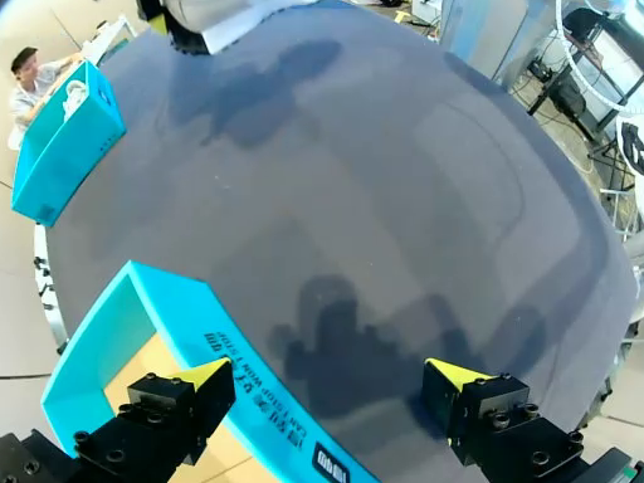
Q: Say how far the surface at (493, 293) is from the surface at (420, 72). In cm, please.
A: 40.5 centimeters
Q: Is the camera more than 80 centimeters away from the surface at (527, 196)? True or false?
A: false
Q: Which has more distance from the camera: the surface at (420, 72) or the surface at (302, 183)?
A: the surface at (420, 72)
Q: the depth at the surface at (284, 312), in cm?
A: 30.2 centimeters
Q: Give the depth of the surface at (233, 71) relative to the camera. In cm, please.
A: 43.4 centimeters
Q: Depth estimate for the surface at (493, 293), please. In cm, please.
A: 29.0 centimeters
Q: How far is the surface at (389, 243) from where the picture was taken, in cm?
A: 31.7 centimeters
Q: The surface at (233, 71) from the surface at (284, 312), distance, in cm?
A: 46.8 centimeters
